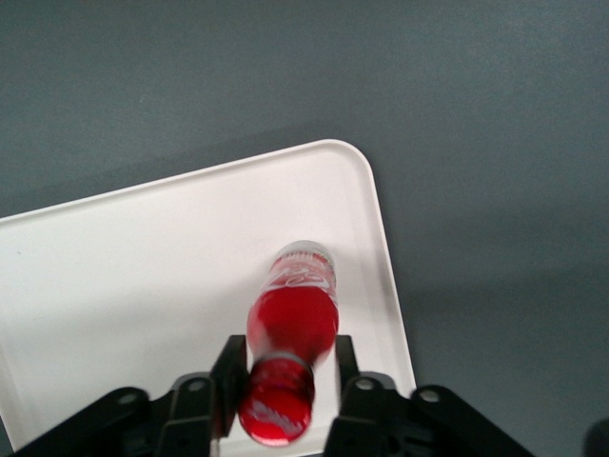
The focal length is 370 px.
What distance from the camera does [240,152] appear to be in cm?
30.4

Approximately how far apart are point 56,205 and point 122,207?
60 millimetres

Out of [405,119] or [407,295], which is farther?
[407,295]

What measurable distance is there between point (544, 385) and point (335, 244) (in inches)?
8.91

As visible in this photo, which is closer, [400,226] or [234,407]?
[234,407]

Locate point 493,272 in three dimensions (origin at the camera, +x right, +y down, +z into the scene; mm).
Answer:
(157, 37, 310)

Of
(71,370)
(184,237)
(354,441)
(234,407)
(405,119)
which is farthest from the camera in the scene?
(71,370)

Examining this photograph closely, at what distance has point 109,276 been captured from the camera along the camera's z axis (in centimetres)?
32.3

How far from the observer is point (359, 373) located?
11.6 cm

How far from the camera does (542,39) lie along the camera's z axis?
0.922ft

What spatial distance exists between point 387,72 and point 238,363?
0.248 m

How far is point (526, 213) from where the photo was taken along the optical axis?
0.989ft

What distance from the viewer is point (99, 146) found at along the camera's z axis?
1.010 feet

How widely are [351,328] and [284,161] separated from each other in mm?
155

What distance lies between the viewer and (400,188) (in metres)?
0.303

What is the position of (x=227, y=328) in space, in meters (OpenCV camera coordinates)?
(-0.072, 0.089, 0.325)

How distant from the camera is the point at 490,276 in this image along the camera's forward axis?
12.23 inches

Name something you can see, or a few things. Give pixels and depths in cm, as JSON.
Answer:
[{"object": "coke bottle", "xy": [290, 328], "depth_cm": 16.3}]
